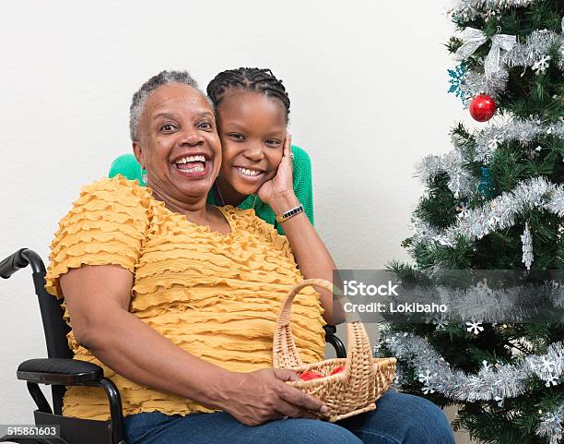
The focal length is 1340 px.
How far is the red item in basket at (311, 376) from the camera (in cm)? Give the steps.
Edge pixels: (300, 378), (321, 374)
Physical size ≈ 3.7 cm
Size in the image = sqrt((321 - 300)^2 + (378 - 374)^2) = 21 px
Depth = focal length * physical size / size in the image = 1340 * 3.7 / 21 = 236.1 cm
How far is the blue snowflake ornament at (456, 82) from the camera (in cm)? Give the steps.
Edge pixels: (463, 61), (463, 103)
Physical size ≈ 8.6 cm
Size in the image = 103 - 61 = 42 px
Depth = focal length * physical size / size in the image = 1340 * 8.6 / 42 = 274.4 cm
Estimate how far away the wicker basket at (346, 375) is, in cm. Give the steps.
Edge pixels: (284, 301), (375, 409)
Physical size ≈ 23.7 cm
Size in the image = sqrt((375 - 284)^2 + (409 - 301)^2) = 141 px
Depth = focal length * physical size / size in the image = 1340 * 23.7 / 141 = 225.2 cm
